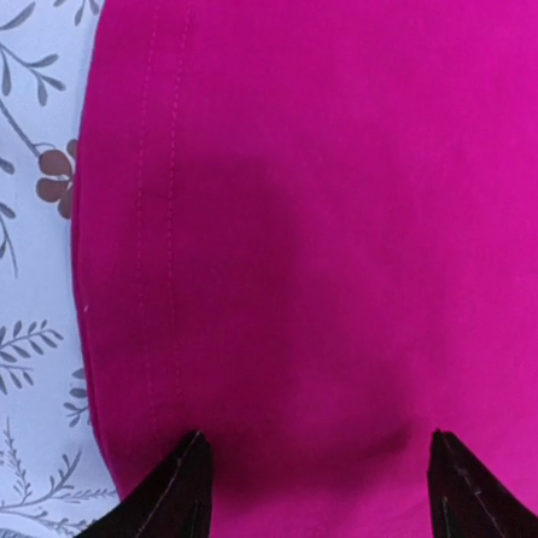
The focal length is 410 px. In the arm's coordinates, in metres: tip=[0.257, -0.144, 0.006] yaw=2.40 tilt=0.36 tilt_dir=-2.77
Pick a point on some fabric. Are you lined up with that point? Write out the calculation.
Fabric: pixel (390, 197)
Where the gripper would land: (318, 444)
Error right in the picture ≈ 0.018 m
Error up in the picture ≈ 0.062 m
Picture right, in the arm's axes = (cos(yaw), sin(yaw)) = (cos(2.40), sin(2.40)) = (-0.737, 0.675)
Picture up, in the arm's axes = (-sin(yaw), cos(yaw)) = (-0.675, -0.737)
Move = error right × picture right + error up × picture up = 0.018 × (-0.737, 0.675) + 0.062 × (-0.675, -0.737) = (-0.055, -0.034) m
Target = tip + move = (0.257, -0.144) + (-0.055, -0.034) = (0.202, -0.178) m
Distance to move = √((-0.055)² + (-0.034)²) = 0.065 m
Lined up (within 0.02 m)? 0.065 ≥ 0.02, so no
